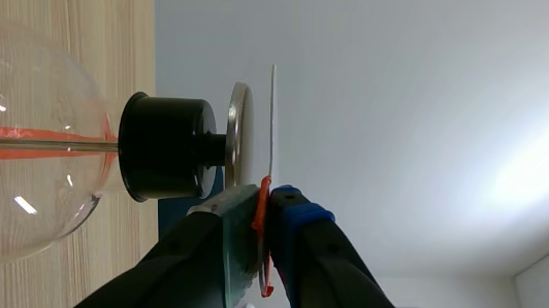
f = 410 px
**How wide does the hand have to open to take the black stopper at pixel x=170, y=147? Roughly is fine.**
In reality, the black stopper at pixel x=170, y=147 is 35 millimetres wide.

